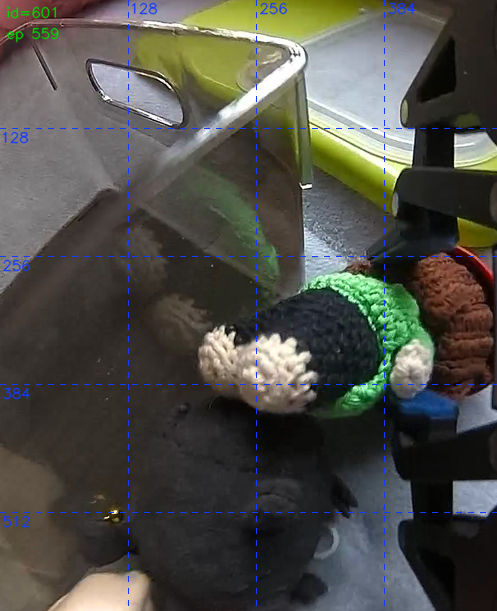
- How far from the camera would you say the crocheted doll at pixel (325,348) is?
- The crocheted doll at pixel (325,348) appears at a camera distance of 104 millimetres.
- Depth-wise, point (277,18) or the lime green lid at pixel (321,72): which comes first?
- Of the lime green lid at pixel (321,72) and point (277,18), the one nearer the lens is the lime green lid at pixel (321,72).
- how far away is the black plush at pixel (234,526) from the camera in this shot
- Looking through the camera, the black plush at pixel (234,526) is about 105 millimetres away.
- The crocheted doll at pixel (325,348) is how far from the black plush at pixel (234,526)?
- In the real scene, the black plush at pixel (234,526) and the crocheted doll at pixel (325,348) are separated by 55 millimetres, point to point.
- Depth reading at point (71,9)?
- The depth of point (71,9) is 513 millimetres.
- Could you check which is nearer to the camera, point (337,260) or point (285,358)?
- Of point (337,260) and point (285,358), nearest the camera position is point (285,358).
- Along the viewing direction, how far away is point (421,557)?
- Along the camera's viewing axis, point (421,557) is 72 millimetres out.
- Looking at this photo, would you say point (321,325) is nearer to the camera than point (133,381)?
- yes
